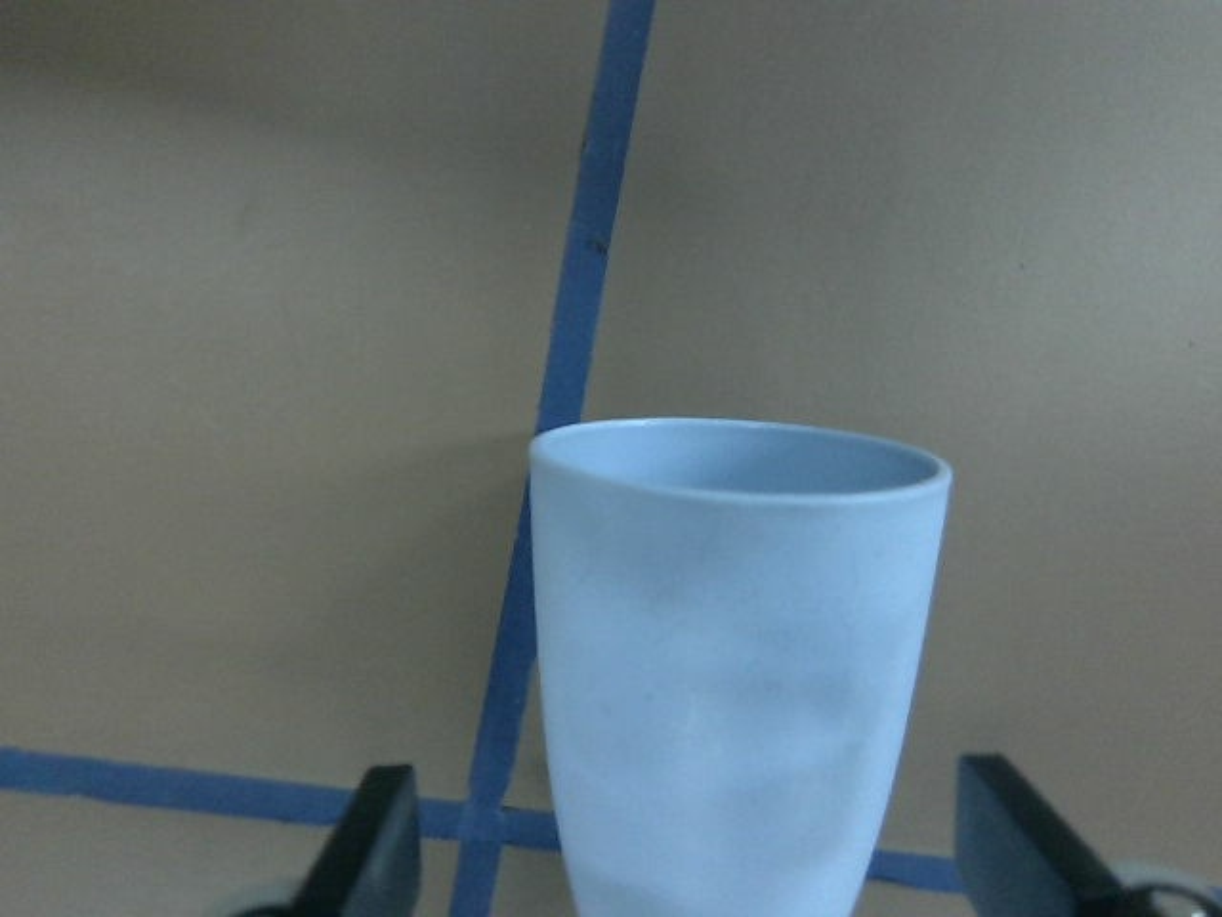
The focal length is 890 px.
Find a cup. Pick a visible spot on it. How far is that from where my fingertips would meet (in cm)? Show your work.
Where the fingertips would meet: pixel (680, 780), depth ≈ 16.0 cm
Cup: pixel (736, 568), depth ≈ 14.9 cm
Forward = object depth − fingertip depth = 14.9 − 16.0 = -1.1 cm
Right of the fingertips ≈ 0.8 cm
Down from the fingertips ≈ -4.0 cm
Straight-line distance = √(forward² + right² + down²) = √((-1.1)² + 0.8² + (-4.0)²) = 4.2 cm
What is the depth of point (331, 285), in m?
0.198
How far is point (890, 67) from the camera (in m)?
0.211
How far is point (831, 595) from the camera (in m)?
0.152
